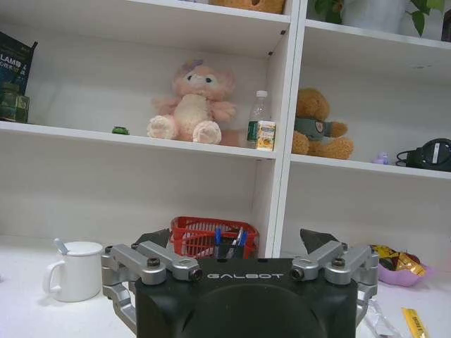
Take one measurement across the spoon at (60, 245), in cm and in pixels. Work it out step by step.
Real size ≈ 3.8 cm
Opposite edges: (55, 238), (66, 254)
Size in pixels = √((66 - 55)² + (254 - 238)²) = 19 px
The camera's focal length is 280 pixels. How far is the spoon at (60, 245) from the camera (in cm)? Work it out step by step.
Distance from the camera = focal length · real size / size in pixels = 280 · 3.8 / 19 = 56.0 cm
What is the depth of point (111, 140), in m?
0.667
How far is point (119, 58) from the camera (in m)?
0.893
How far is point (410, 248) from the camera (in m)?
0.992
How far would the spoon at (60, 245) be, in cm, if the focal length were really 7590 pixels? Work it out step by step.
Distance from the camera = focal length · real size / size in pixels = 7590 · 3.8 / 19 = 1518.0 cm
